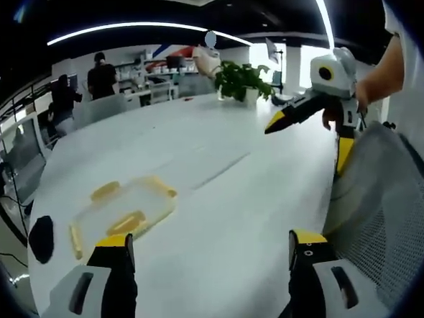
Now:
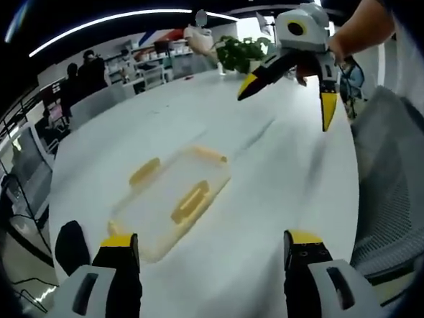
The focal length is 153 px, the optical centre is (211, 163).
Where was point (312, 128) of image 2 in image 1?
[285, 167]
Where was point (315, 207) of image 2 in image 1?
[248, 258]
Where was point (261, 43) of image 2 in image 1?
[261, 71]
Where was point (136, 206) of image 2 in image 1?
[95, 218]
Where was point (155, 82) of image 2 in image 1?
[161, 97]
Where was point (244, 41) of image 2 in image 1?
[244, 67]
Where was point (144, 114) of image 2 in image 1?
[132, 132]
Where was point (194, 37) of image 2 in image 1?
[201, 58]
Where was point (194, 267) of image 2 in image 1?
hidden
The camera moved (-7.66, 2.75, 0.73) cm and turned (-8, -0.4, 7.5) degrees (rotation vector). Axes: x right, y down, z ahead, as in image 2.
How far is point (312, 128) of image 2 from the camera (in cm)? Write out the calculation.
In image 1: (285, 167)
Lens distortion: too large to triangulate
Estimated depth ~ 30.1 cm
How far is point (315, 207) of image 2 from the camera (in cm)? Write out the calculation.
In image 1: (248, 258)
Lens distortion: too large to triangulate
Estimated depth ~ 16.0 cm
